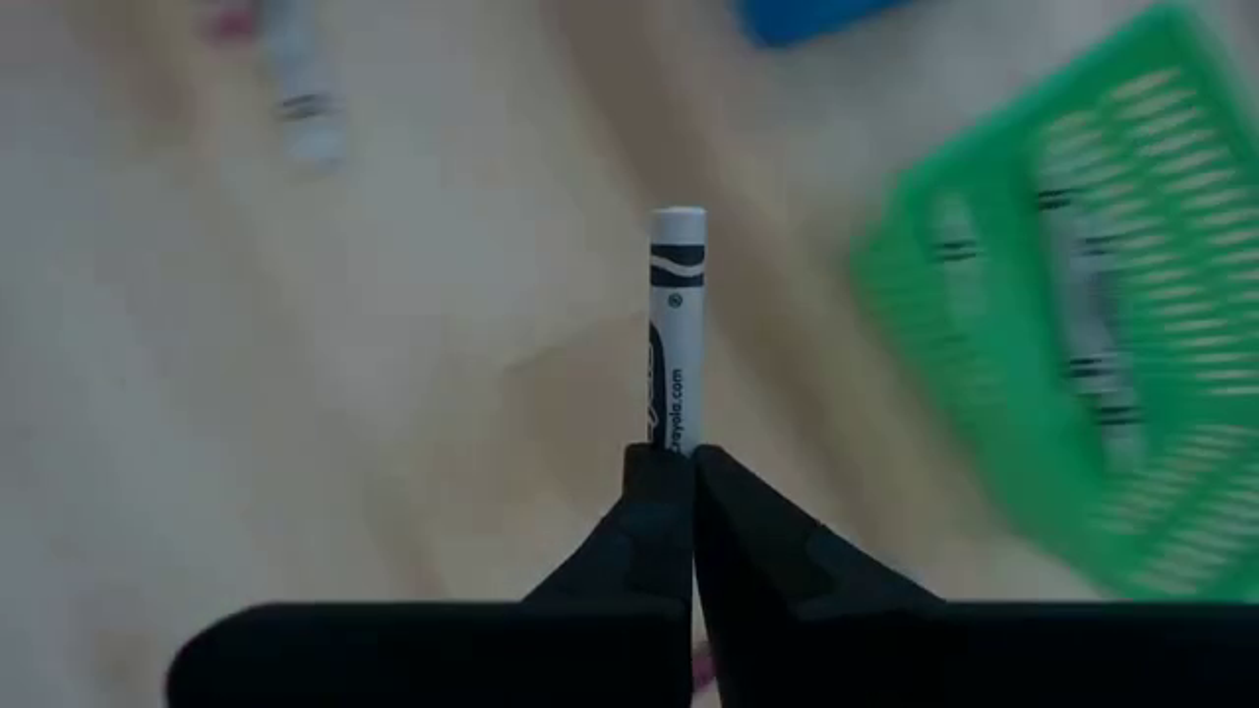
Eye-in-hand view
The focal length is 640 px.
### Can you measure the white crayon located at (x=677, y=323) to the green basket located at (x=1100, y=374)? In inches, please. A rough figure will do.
My estimate is 8 inches.

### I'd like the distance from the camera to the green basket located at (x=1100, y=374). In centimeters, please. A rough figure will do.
It's roughly 22 centimeters from the lens.

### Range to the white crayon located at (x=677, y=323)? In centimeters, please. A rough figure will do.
I'd estimate 10 centimeters.

